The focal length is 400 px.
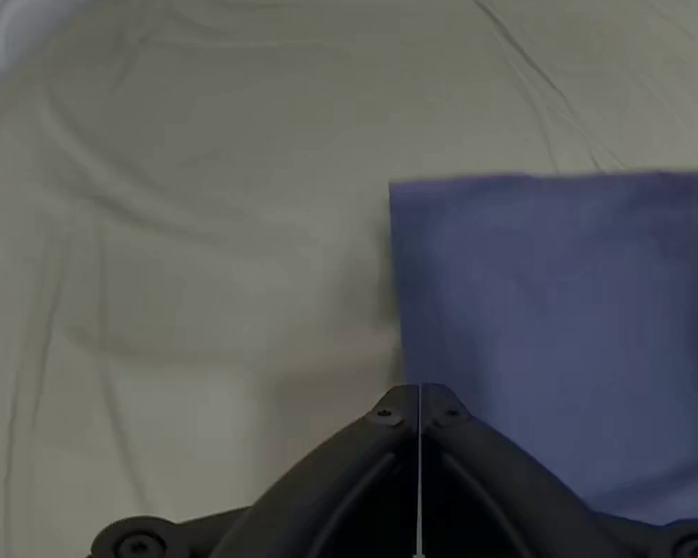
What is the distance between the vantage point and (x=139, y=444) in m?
0.174

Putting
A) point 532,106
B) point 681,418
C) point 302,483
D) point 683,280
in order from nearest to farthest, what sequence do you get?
point 302,483
point 681,418
point 683,280
point 532,106

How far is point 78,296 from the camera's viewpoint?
8.67 inches

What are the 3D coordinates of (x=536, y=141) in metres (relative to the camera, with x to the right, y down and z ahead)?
(0.133, -0.097, 0.250)

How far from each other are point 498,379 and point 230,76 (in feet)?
1.083

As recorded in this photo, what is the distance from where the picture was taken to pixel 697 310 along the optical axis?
6.79 inches

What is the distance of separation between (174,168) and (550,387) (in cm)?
27.4

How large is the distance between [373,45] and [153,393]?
0.338 meters

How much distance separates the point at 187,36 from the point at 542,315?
467mm

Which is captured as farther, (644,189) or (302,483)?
(644,189)

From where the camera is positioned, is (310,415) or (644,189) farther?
(644,189)

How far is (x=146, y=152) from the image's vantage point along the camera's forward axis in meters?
0.281

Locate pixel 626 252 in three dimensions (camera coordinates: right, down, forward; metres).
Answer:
(0.160, -0.011, 0.194)

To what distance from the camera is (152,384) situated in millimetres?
190

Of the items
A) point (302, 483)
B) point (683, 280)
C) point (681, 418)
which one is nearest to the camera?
point (302, 483)

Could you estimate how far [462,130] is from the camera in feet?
0.855

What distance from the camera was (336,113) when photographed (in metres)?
0.282

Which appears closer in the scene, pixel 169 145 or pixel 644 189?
pixel 644 189

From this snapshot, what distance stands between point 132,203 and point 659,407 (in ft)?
1.126

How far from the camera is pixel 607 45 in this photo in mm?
326

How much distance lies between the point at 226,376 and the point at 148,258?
94 mm

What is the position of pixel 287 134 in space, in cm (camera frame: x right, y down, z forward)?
(-4.7, -10.2, 27.4)

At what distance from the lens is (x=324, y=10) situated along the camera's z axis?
395 millimetres
